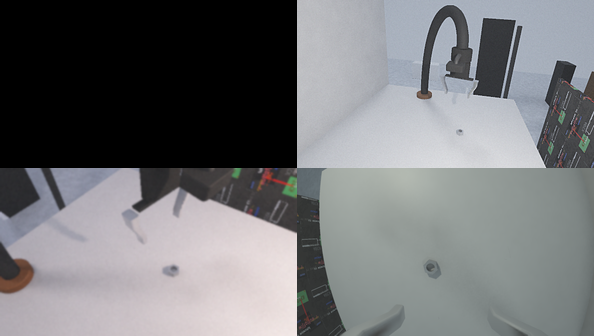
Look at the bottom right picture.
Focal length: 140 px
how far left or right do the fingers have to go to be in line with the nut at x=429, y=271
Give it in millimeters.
Should be 33 millimeters to the left.

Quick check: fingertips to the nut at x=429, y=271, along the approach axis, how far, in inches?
That'd be 6.0 inches.

